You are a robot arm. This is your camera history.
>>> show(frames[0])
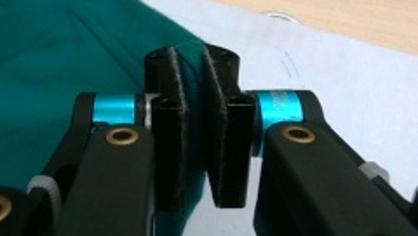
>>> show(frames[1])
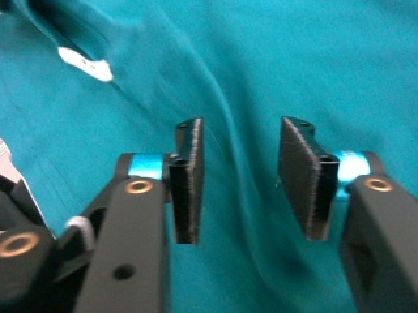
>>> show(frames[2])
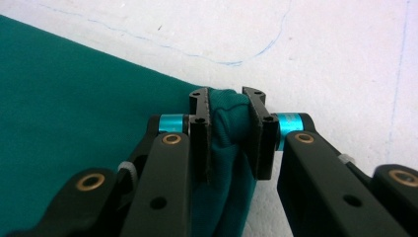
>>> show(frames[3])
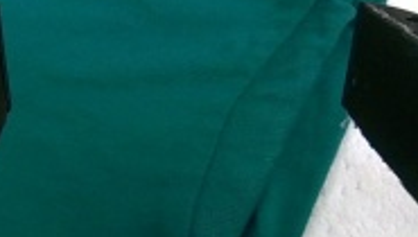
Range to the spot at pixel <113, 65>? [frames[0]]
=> It's about 222 mm away.
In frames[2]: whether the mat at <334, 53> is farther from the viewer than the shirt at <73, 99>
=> Yes.
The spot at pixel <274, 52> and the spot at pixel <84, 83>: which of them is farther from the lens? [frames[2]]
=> I think the spot at pixel <274, 52>.
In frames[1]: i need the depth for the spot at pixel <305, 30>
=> The spot at pixel <305, 30> sits about 155 mm away.
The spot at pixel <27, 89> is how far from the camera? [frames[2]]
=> Roughly 113 mm from the viewpoint.
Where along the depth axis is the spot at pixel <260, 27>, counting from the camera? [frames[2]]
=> Its depth is about 144 mm.
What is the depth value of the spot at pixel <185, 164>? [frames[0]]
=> Roughly 92 mm.
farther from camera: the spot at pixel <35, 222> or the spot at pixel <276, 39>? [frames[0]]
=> I'd go with the spot at pixel <276, 39>.
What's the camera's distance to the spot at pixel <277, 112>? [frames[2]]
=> Close to 118 mm.
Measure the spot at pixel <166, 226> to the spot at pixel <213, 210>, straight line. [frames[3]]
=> 15 mm
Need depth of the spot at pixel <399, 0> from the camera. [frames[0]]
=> That's 308 mm.
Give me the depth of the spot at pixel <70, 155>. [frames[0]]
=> Somewhere near 76 mm.
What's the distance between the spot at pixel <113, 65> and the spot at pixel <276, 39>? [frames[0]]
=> Around 113 mm.
